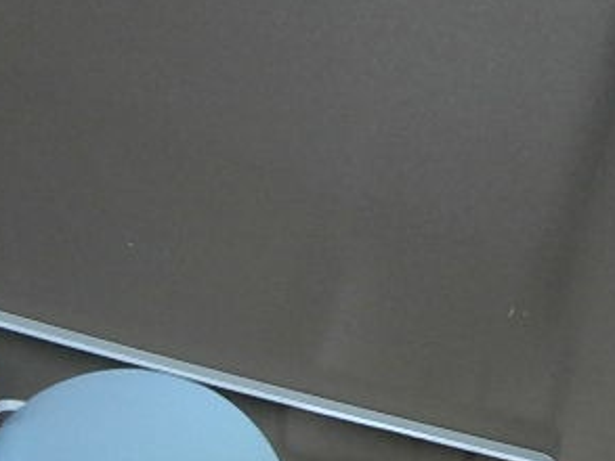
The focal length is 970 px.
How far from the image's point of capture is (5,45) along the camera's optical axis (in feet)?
1.020

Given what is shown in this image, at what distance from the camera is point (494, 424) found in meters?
0.304

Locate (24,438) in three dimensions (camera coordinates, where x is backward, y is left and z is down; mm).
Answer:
(-193, 55, 41)

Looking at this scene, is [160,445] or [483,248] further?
[483,248]

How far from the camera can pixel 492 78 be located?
30.1 cm

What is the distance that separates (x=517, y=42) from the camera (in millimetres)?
300

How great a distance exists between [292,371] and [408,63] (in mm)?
104

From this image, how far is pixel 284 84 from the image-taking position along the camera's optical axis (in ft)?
1.002

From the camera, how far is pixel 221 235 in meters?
0.308

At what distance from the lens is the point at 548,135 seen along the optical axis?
0.300 m

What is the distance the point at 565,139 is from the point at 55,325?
6.73 inches

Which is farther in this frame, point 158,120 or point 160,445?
point 158,120

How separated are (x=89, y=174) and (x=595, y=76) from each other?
0.162m

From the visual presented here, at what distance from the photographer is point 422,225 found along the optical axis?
304 mm

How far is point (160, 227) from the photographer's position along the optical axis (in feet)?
1.015

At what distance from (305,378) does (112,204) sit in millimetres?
82

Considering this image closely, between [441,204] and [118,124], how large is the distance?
10.4 centimetres

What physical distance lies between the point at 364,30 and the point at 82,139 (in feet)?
0.310

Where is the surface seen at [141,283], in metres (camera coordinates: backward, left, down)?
(-0.310, 0.052, 0.017)

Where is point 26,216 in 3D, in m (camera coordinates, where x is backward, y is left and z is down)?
(-0.312, 0.088, -0.004)
